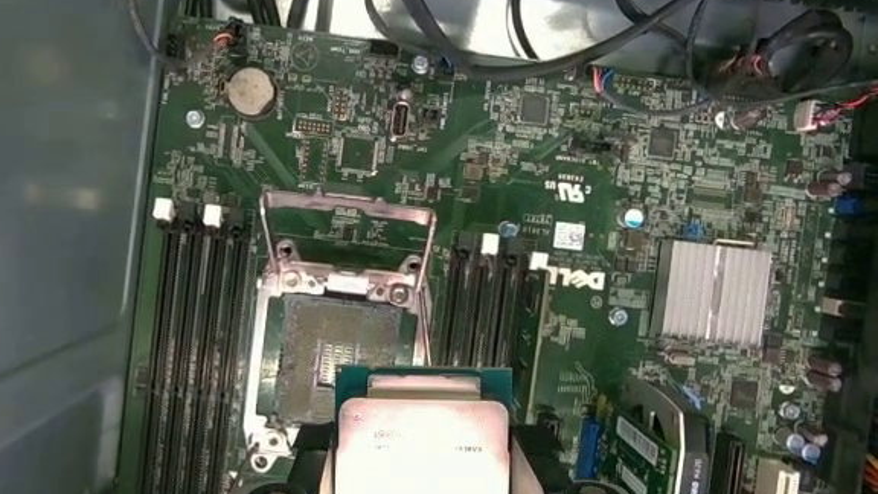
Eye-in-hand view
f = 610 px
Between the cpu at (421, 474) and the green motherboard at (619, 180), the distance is 17.3cm.
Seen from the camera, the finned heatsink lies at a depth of 25.6cm.
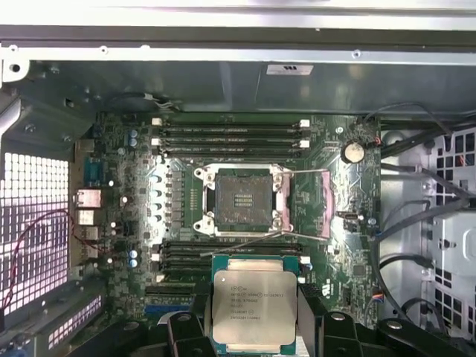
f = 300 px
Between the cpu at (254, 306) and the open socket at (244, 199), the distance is 16.6cm.
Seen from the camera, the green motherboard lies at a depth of 30.8cm.
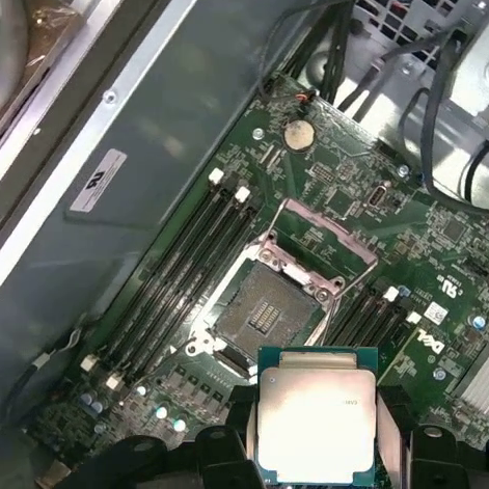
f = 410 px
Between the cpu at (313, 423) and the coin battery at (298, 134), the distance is 18.7cm.
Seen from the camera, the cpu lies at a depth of 14.7cm.
